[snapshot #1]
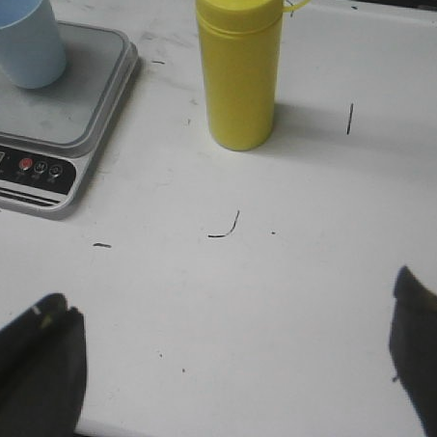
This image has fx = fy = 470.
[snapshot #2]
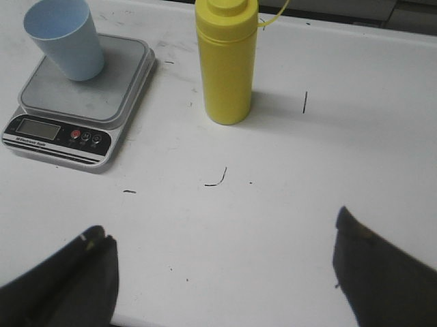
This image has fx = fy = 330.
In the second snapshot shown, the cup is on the left.
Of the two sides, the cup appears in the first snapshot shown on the left.
